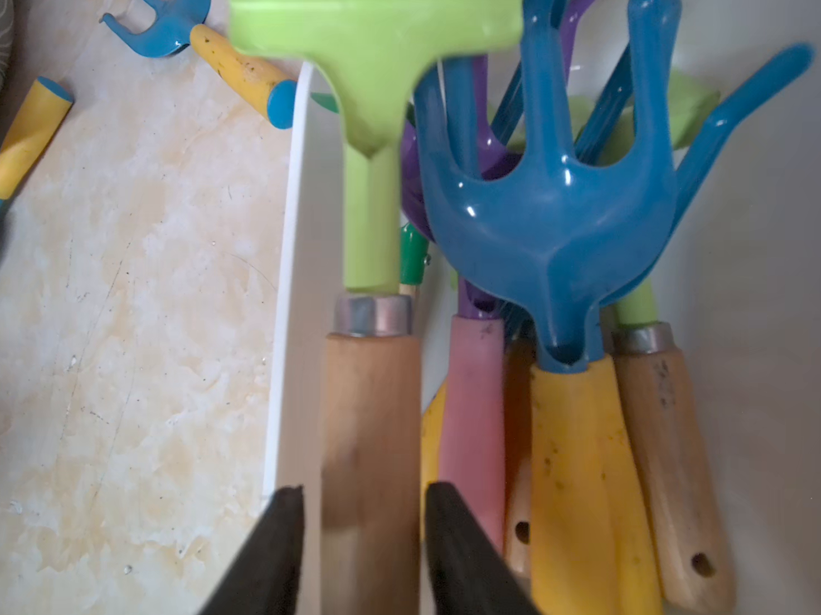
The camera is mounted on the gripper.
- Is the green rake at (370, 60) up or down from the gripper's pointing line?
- up
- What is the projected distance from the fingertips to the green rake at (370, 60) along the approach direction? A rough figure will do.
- 0.04 m
